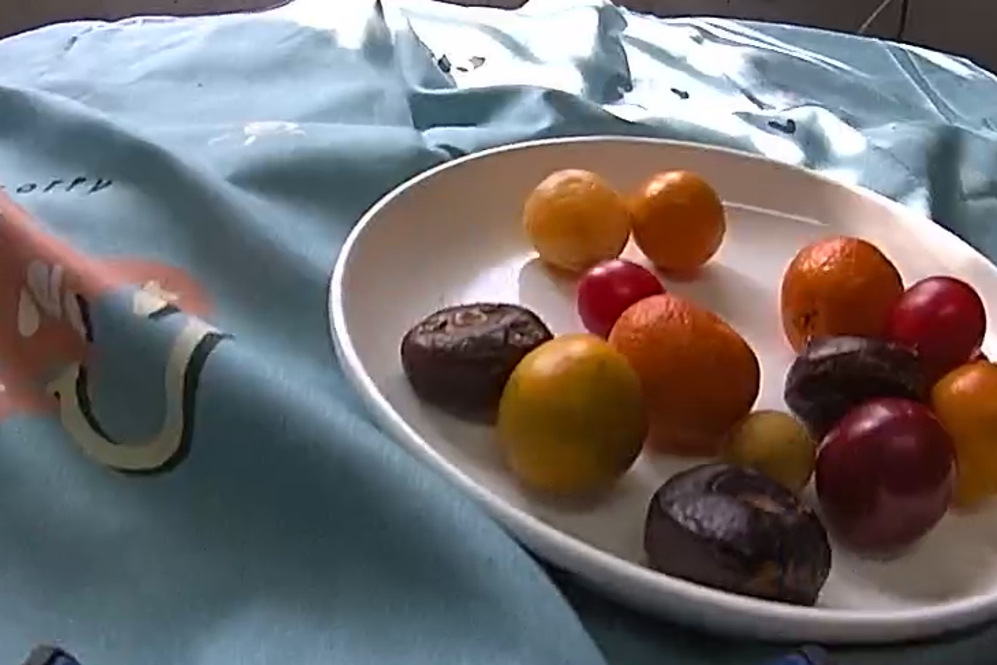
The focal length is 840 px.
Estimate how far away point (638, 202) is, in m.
0.296
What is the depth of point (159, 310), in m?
0.210
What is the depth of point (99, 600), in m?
0.187
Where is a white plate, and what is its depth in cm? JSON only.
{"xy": [443, 239], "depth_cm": 29.4}
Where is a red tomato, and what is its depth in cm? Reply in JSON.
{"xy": [937, 320], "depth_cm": 21.0}
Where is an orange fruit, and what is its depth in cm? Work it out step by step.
Location: (694, 363)
Endpoints: (660, 295), (722, 441)
Apparent size = sqrt((722 - 660)^2 + (441 - 295)^2) = 159 px
Real size: about 4.3 cm
Depth = focal length * real size / apparent size = 840 * 4.3 / 159 = 22.7 cm
